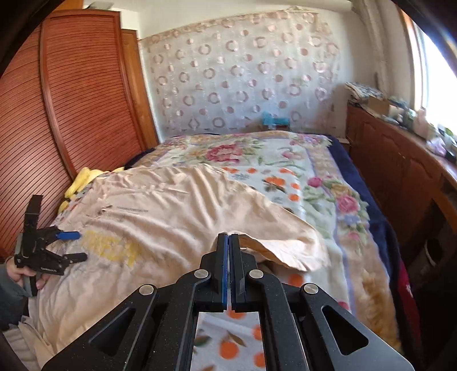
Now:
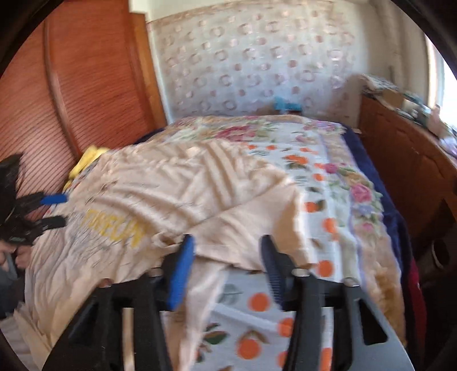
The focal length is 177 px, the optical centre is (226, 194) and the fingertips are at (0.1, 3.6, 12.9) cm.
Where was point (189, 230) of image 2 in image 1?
[177, 250]
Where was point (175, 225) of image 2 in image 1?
[166, 246]
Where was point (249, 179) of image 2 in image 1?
[229, 203]
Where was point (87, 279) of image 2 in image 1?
[89, 295]
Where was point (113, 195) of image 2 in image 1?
[108, 219]
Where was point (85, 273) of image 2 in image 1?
[87, 290]
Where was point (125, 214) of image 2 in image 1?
[120, 237]
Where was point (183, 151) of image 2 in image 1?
[170, 177]
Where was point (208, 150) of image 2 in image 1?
[193, 176]
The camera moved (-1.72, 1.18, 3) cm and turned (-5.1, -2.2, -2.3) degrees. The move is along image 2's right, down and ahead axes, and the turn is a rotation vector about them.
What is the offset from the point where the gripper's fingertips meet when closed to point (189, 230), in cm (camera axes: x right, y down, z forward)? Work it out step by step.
Match in image 1: (177, 250)
Lens distortion: small
With the camera's turn undone = (177, 250) rotated by (5.1, 2.2, 2.3) degrees = (183, 231)
Disparity in x = 183 - 189 = -6 px, too small to triangulate
Depth ≈ 19.4 cm
Right of the camera ≈ -4.3 cm
Down from the camera ≈ 4.1 cm
From the fingertips = (right, down, depth) - fingertips = (-4.3, 4.1, 19.4) - (0.1, 3.6, 12.9) = (-4.4, 0.5, 6.5) cm
Between the fingers? no
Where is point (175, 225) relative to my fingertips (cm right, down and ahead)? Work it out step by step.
Match in image 1: (166, 246)
Lens distortion: small
With the camera's turn undone = (166, 246) rotated by (5.1, 2.2, 2.3) degrees = (173, 227)
Disparity in x = 173 - 175 = -2 px, too small to triangulate
Depth ≈ 20.4 cm
Right of the camera ≈ -6.1 cm
Down from the camera ≈ 3.7 cm
From the fingertips = (right, down, depth) - fingertips = (-6.1, 3.7, 20.4) - (0.1, 3.6, 12.9) = (-6.2, 0.1, 7.5) cm
Between the fingers? no
